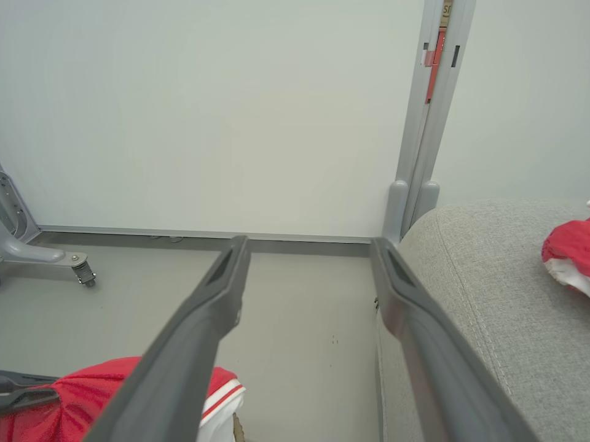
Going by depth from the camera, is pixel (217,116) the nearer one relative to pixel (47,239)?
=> yes
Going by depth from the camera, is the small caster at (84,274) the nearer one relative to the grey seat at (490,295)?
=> no
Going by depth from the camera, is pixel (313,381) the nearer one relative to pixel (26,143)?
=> yes
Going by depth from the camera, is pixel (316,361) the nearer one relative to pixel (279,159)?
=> yes
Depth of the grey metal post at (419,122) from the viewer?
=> 59.3 centimeters
